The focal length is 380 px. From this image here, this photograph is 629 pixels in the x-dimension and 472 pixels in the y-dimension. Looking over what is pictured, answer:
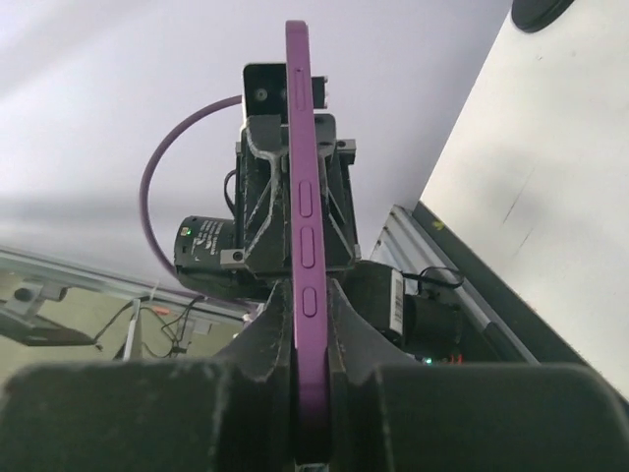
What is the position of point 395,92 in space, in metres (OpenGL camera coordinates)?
(0.125, 0.232, -0.600)

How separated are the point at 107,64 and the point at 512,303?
0.595m

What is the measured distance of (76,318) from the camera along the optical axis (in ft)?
2.361

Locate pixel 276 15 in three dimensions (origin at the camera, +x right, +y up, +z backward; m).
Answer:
(-0.054, 0.311, -0.524)

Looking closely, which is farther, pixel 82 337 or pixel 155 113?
pixel 82 337

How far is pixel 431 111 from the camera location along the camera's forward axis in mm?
621

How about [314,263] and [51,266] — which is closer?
[314,263]

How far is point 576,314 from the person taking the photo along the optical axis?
0.291m

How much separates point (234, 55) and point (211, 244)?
0.372 meters

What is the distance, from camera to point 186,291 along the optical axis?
72.8 cm

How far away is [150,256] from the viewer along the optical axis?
693mm

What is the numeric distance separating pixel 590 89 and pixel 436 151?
1.020ft

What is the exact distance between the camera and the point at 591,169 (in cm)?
31.7

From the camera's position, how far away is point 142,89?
21.89 inches

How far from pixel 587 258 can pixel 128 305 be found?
27.42 inches

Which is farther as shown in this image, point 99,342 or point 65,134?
point 99,342

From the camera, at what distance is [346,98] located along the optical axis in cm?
59.8
